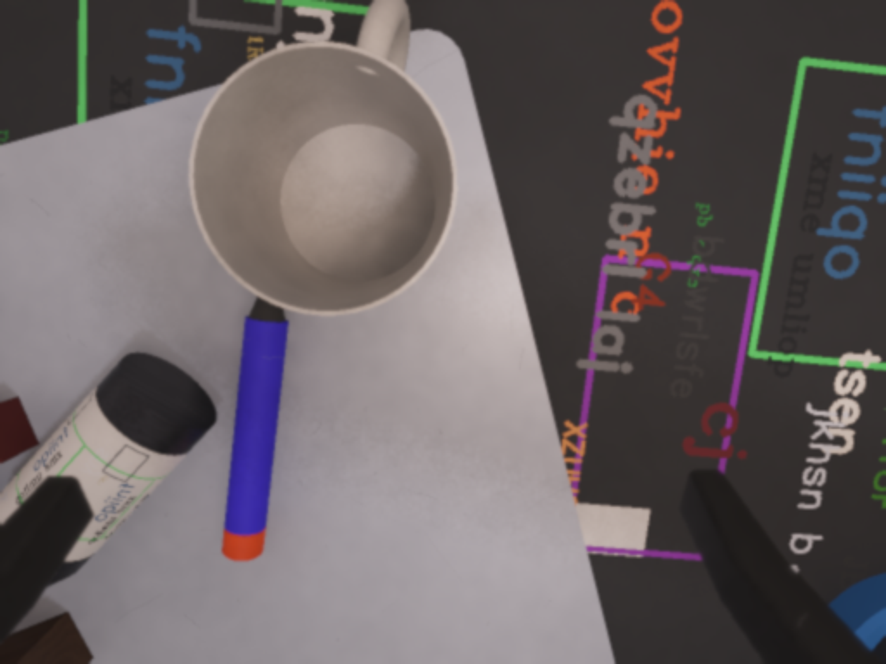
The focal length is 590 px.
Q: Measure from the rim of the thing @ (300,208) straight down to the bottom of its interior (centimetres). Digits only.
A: 8
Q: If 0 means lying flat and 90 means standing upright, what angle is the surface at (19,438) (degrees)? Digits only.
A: 90
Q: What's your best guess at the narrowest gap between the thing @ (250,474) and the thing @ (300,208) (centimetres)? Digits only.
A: 1
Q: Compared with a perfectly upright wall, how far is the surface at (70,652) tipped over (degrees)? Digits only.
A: 0
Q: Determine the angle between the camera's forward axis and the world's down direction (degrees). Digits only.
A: 8
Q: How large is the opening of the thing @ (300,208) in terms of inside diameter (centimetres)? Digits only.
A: 7
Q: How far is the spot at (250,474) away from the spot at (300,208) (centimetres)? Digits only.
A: 12
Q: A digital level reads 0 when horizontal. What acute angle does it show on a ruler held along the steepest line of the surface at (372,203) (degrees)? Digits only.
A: 0
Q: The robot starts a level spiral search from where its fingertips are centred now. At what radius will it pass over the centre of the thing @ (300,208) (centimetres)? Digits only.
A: 6
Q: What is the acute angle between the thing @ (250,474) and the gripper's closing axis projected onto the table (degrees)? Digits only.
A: 81
